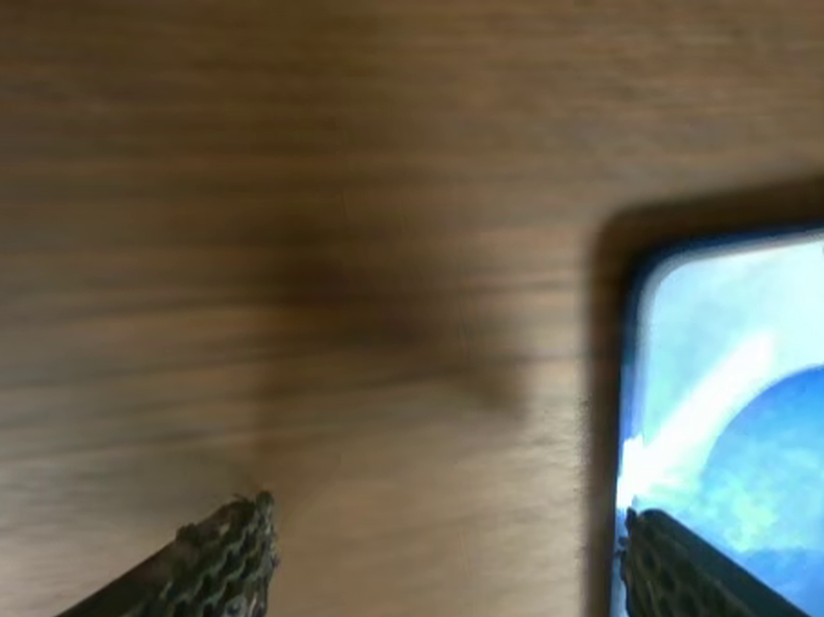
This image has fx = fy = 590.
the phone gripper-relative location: right: 60 millimetres, up: 26 millimetres, forward: 21 millimetres
